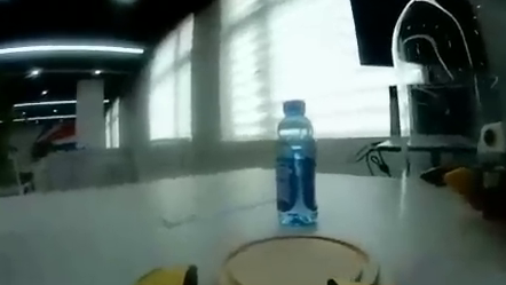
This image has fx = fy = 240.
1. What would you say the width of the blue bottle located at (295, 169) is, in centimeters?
6.6cm
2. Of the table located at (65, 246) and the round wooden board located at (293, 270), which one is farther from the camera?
the table
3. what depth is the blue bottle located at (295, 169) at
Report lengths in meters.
0.400m
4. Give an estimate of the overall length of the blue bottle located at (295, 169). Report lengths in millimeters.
216mm
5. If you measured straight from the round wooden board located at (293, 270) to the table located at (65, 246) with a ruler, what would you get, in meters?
0.381m
